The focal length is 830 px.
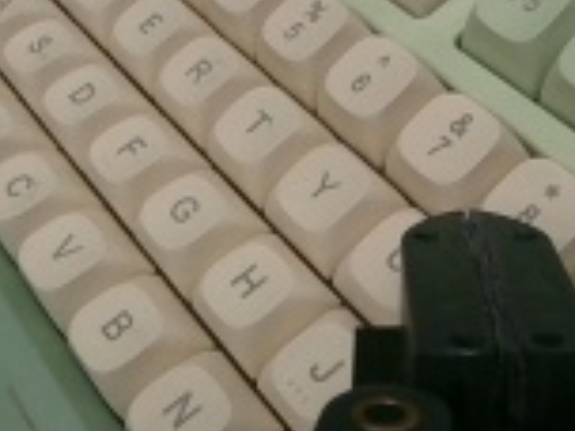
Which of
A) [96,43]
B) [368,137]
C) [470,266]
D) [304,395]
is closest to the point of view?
[470,266]

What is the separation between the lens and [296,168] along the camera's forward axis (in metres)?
0.135

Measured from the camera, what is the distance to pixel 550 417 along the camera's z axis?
2.87 inches

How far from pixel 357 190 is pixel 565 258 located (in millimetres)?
35

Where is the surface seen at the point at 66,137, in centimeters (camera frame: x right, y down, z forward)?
(-4.0, -1.4, 15.8)

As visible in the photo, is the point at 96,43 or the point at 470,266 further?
the point at 96,43

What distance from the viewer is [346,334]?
118 millimetres

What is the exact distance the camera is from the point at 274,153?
13.9 centimetres

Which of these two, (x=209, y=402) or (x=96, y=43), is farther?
(x=96, y=43)

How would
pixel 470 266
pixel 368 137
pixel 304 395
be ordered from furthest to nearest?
pixel 368 137 → pixel 304 395 → pixel 470 266

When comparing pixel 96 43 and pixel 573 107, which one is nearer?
pixel 573 107

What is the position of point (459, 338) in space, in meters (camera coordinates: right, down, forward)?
(0.016, 0.012, 0.076)

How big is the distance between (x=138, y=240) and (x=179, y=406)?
34 mm

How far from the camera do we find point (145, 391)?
0.122 meters

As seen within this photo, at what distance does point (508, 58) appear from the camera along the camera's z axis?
0.133m

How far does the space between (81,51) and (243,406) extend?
0.084 metres

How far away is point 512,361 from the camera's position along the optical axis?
2.86 inches

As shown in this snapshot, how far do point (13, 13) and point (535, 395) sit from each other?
0.145m

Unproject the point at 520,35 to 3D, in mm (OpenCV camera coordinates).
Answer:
(38, -29, 130)

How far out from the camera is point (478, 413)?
0.074 m

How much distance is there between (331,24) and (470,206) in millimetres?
45

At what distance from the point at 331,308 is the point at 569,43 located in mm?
56

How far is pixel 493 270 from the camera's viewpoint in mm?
86
